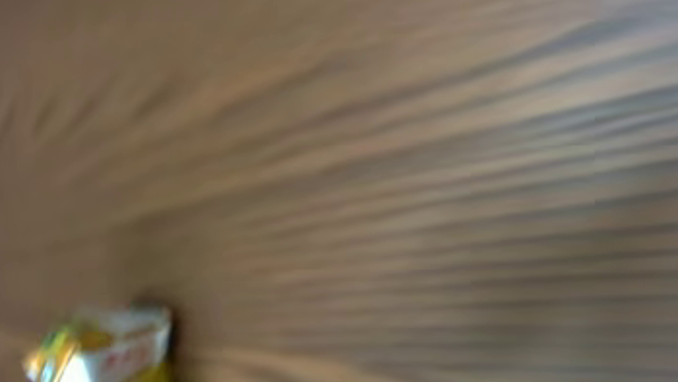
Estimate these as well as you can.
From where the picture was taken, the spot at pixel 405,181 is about 23 cm away.
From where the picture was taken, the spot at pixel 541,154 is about 21 cm away.
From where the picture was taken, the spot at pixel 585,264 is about 20 cm away.
